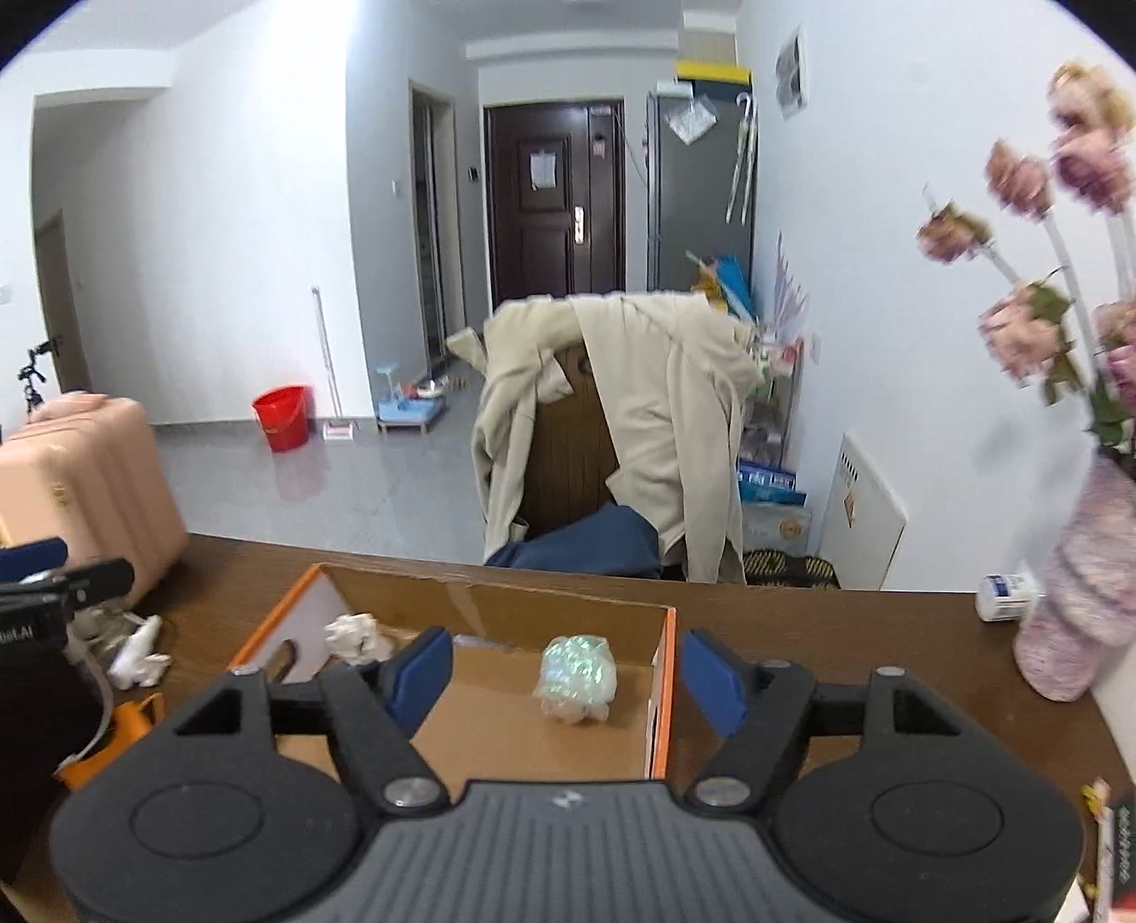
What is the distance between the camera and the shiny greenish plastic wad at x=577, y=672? About 36.8 cm
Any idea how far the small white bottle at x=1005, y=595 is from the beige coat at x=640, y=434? About 66.3 cm
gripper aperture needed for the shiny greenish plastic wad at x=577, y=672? About 5.8 cm
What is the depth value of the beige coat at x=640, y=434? About 93.7 cm
